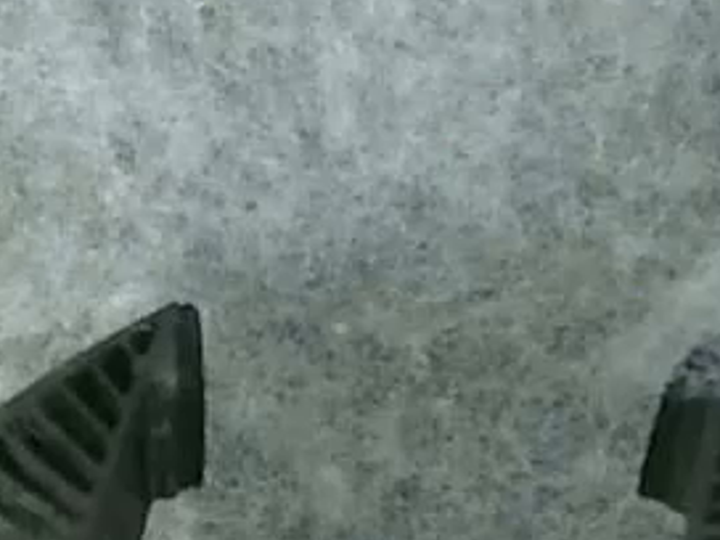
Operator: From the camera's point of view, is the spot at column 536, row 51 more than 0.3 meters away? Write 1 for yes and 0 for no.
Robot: 0
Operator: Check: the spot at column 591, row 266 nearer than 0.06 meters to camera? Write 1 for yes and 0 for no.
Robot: 0
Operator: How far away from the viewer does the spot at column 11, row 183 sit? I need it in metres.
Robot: 0.134
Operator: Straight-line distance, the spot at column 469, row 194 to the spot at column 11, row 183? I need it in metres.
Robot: 0.053
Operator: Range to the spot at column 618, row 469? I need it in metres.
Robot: 0.143
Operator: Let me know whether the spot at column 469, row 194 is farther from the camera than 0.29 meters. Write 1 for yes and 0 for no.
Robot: 0
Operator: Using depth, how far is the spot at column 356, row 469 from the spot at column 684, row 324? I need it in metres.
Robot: 0.042
